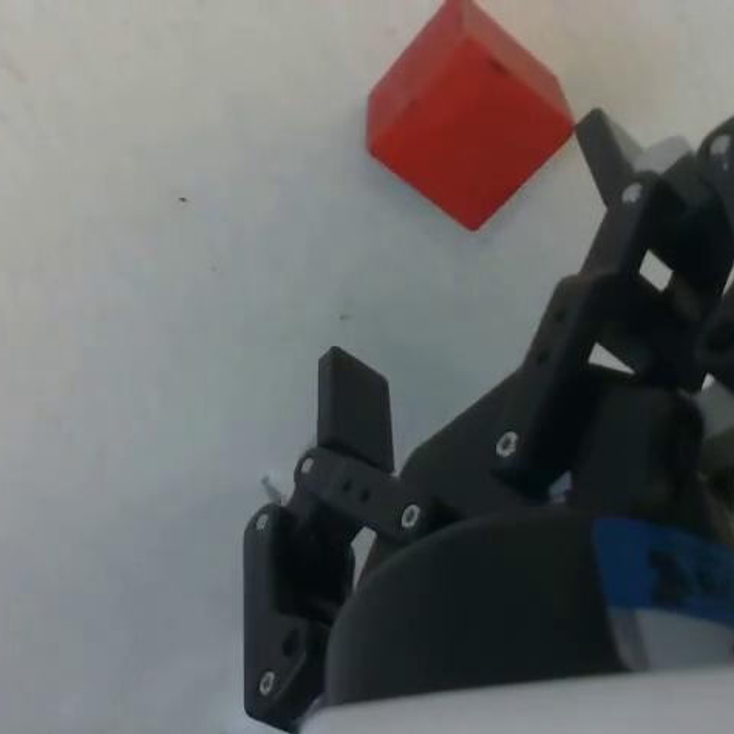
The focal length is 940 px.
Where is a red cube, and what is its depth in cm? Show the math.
Position in the image: (470, 115)
Edges: (412, 185), (523, 48)
Span in the image = √((523 − 412)² + (185 − 48)²) = 176 px
Actual span ≈ 6.0 cm
Distance = focal length × actual span / span in the image = 940 × 6.0 / 176 = 32.0 cm
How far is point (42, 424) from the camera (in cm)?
44.5
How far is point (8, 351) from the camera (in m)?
0.420
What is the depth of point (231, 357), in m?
0.420
